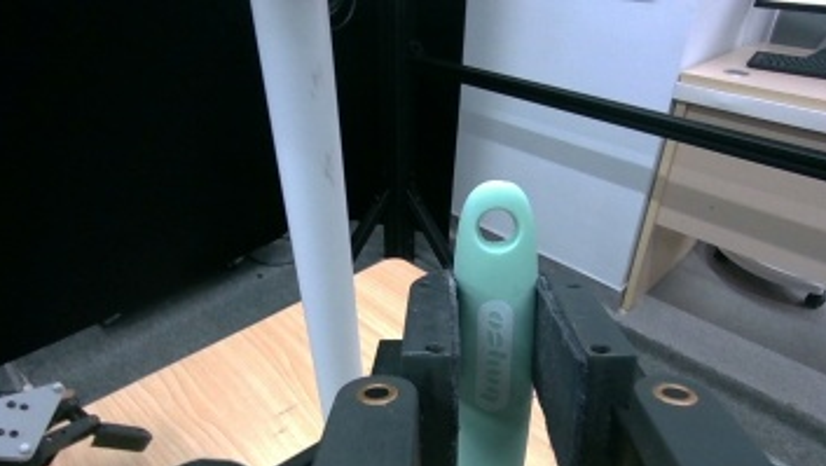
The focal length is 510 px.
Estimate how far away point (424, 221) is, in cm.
168.7
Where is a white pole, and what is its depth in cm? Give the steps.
Pixel: (310, 188)
Edge pixels: (286, 208), (344, 199)
Size in the image = sqrt((344 - 286)^2 + (208 - 199)^2) = 59 px
Actual size ≈ 1.8 cm
Distance from the camera = focal length * actual size / size in the image = 510 * 1.8 / 59 = 15.6 cm
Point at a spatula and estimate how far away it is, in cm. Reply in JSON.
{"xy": [494, 340], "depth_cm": 10.7}
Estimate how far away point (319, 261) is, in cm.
16.4
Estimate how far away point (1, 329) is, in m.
1.187
